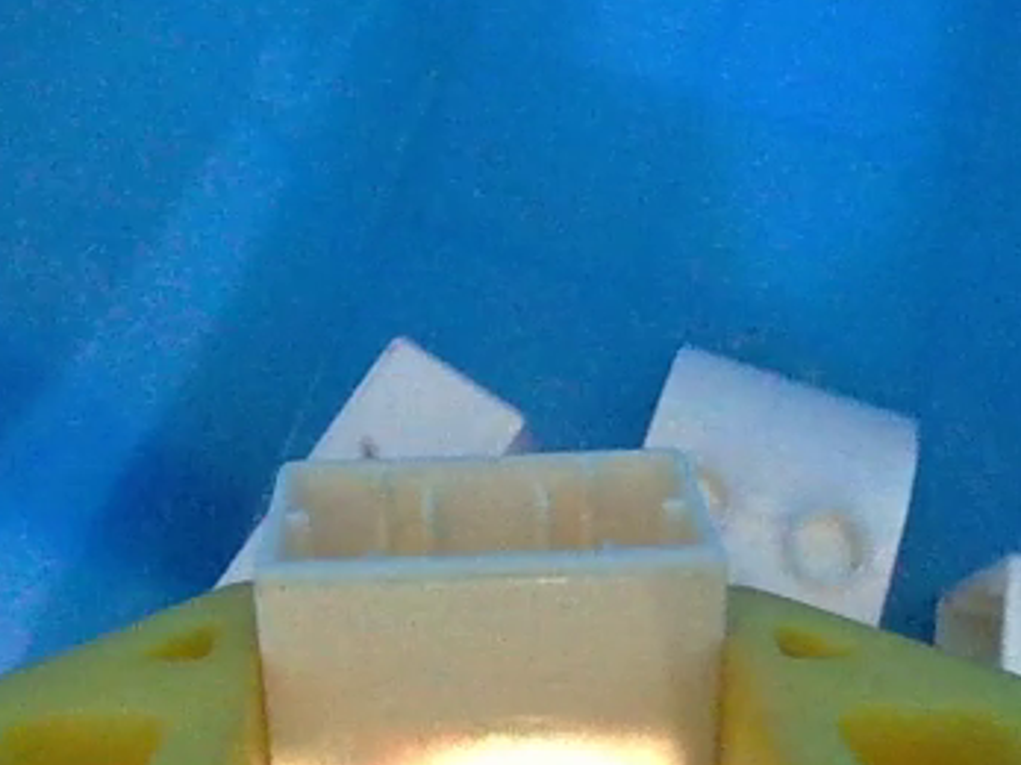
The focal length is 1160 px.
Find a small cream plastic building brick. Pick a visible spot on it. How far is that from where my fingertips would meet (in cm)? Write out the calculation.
Where the fingertips would meet: at (495, 648), depth ≈ 9.3 cm
Small cream plastic building brick: at (489, 634), depth ≈ 7.6 cm
Ahead = object depth - fingertip depth = 7.6 - 9.3 = -1.7 cm
Right of the fingertips ≈ -0.1 cm
Down from the fingertips ≈ -0.7 cm
Distance = √(ahead² + right² + down²) = √((-1.7)² + (-0.1)² + (-0.7)²) = 1.8 cm
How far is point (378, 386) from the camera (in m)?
0.137
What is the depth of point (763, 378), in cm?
15.1
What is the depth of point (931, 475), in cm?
15.7
